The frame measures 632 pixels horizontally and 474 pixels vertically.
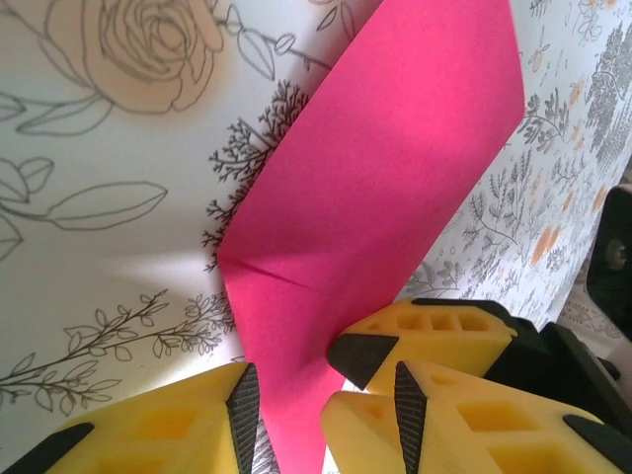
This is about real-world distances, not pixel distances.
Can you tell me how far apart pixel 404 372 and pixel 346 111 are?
2.56 inches

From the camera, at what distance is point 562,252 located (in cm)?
43.7

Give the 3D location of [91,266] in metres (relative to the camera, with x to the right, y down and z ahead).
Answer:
(-0.043, 0.005, 0.072)

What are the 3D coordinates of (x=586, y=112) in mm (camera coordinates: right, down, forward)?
(204, -96, 292)

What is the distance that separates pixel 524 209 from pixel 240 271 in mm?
236

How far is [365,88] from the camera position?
0.329ft

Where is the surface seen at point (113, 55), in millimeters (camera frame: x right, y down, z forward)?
(-34, -30, 62)

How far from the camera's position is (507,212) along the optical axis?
0.786 ft

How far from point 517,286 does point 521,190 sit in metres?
0.13

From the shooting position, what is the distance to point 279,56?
0.09 metres

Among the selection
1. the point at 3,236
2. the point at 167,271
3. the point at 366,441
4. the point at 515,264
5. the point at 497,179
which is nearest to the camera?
the point at 3,236

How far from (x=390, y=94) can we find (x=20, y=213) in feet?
0.29

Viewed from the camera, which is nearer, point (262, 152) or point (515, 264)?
point (262, 152)

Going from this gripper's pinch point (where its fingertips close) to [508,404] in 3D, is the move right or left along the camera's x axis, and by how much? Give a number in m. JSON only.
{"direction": "right", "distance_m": 0.032}

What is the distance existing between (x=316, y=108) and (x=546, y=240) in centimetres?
33.7

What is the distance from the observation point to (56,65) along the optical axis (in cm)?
5.8

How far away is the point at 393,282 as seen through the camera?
15.0 centimetres

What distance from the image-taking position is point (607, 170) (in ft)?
1.52

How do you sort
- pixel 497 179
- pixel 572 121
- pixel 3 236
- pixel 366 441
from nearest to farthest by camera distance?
1. pixel 3 236
2. pixel 366 441
3. pixel 497 179
4. pixel 572 121

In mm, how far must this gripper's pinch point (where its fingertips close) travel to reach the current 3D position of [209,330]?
32

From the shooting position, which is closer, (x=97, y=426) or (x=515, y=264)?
(x=97, y=426)

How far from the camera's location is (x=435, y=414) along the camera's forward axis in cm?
6.4

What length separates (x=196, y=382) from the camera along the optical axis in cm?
7.8

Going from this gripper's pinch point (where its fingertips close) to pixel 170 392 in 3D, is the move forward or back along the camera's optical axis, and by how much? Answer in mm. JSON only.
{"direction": "back", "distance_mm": 20}

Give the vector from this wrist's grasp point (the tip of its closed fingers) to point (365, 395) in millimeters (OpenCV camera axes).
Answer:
(12, 13, 21)

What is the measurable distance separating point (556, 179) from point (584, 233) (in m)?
0.28

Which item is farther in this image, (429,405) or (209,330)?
(209,330)
